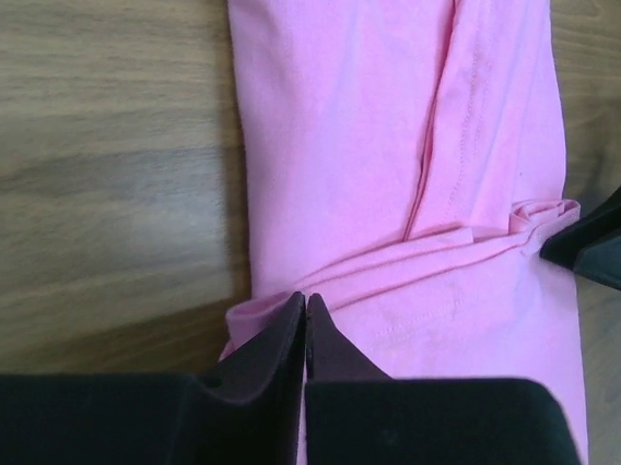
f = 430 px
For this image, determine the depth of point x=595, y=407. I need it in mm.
334mm
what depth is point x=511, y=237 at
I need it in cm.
22.5cm
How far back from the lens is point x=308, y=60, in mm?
143mm
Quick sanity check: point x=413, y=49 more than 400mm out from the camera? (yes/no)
no
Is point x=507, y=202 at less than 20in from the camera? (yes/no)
yes
